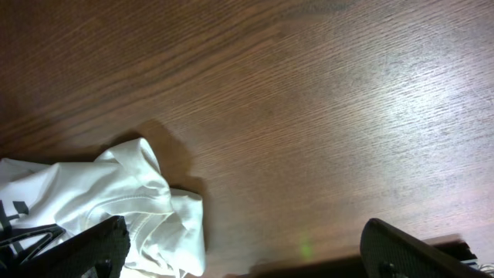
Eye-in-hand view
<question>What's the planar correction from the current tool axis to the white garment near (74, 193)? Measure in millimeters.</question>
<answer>Move the gripper 178 millimetres to the left and 88 millimetres down.</answer>
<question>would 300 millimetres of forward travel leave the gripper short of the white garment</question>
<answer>nope</answer>
